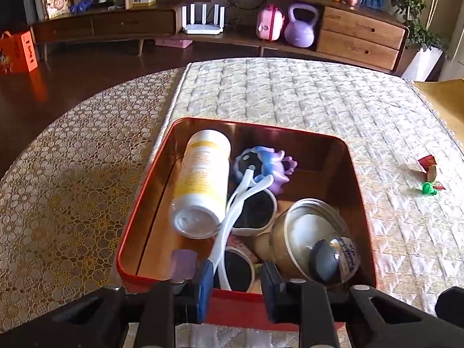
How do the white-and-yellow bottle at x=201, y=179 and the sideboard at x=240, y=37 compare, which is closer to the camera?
The white-and-yellow bottle

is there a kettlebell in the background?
Yes, a purple one.

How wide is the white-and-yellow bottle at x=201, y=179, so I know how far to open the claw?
1.7 inches

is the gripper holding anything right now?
No, the jaws are open and don't appear to be holding anything.

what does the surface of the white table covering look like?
It has a raised, quilted-looking texture.

